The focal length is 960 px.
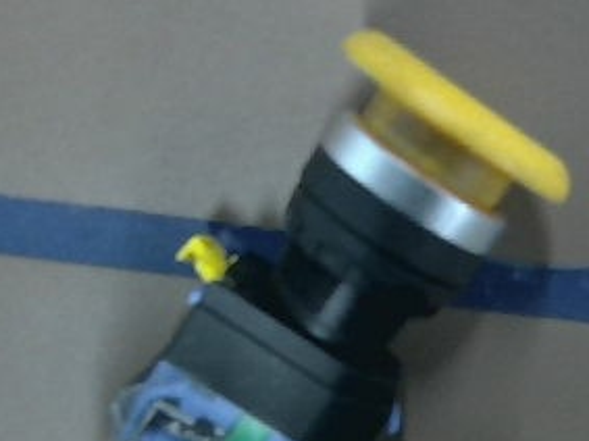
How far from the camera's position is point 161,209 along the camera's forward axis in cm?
16.8

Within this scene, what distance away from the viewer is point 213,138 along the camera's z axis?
0.545ft

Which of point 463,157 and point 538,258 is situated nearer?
point 463,157

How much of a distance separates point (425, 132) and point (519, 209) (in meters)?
0.037

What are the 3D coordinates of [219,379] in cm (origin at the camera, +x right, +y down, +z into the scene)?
(-1.1, 2.3, 13.8)

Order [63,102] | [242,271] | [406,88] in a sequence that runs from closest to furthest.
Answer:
[406,88] → [242,271] → [63,102]

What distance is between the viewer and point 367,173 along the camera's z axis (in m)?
0.134

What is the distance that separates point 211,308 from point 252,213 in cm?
3.2

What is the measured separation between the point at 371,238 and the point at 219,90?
45 mm

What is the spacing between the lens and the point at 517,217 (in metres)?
0.162

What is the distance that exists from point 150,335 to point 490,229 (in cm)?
6.5

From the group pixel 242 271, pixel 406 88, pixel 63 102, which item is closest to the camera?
pixel 406 88

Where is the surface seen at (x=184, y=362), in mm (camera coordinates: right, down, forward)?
(-15, 20, 139)

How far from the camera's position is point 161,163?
0.167 meters

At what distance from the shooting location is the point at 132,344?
0.171 metres

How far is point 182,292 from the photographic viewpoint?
0.554ft

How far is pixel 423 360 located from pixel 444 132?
0.051m

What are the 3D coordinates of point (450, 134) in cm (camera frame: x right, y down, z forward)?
(2.1, -1.1, 12.8)

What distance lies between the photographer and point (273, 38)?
0.164m

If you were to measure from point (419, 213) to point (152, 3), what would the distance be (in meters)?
0.062

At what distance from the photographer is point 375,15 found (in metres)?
0.162

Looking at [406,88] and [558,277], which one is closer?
[406,88]

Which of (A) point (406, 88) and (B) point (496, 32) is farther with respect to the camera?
(B) point (496, 32)
